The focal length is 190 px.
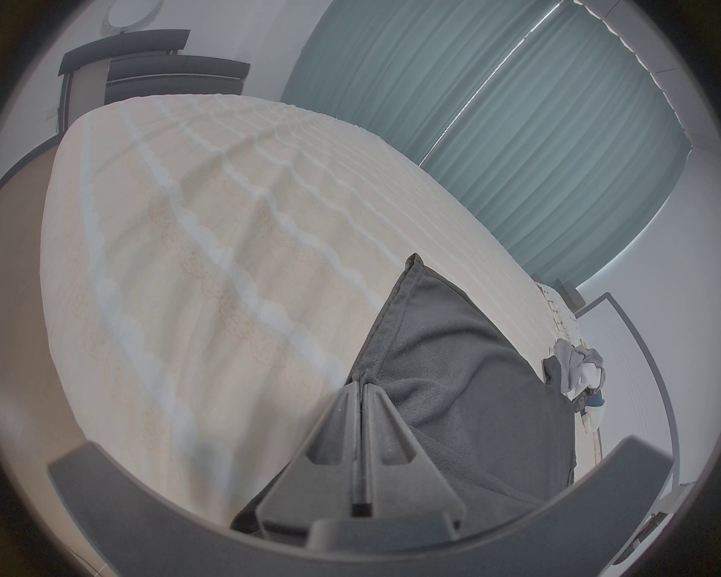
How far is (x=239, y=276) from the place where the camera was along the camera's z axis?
11.6 cm

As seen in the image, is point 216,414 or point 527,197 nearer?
point 216,414

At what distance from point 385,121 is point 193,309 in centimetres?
178.7

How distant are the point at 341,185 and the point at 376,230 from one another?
0.101 meters

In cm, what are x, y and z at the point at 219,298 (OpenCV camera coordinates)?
(-8.3, 0.5, 10.1)

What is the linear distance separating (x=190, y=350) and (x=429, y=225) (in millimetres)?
427

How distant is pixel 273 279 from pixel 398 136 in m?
1.682

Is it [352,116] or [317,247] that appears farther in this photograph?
[352,116]

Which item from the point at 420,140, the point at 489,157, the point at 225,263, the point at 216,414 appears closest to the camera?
the point at 216,414

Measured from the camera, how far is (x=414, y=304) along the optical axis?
0.195 metres

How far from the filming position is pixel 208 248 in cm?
11.5

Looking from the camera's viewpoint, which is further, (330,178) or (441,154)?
(441,154)

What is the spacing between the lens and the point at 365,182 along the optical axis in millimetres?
343

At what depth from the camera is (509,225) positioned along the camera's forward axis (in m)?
1.247

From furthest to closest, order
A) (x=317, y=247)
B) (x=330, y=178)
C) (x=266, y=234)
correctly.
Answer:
(x=330, y=178)
(x=317, y=247)
(x=266, y=234)

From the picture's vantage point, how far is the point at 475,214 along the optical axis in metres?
1.329

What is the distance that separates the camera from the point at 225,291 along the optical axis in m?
0.105

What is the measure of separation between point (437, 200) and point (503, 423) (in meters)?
0.674

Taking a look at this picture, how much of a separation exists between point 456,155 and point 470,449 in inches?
65.21

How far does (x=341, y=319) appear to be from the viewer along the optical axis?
14.1 centimetres

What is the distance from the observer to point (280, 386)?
9.2 cm

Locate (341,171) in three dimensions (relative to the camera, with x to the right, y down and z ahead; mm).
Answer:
(-31, -212, 320)

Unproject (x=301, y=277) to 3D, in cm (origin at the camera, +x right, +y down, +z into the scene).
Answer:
(-4.3, -0.9, 14.4)
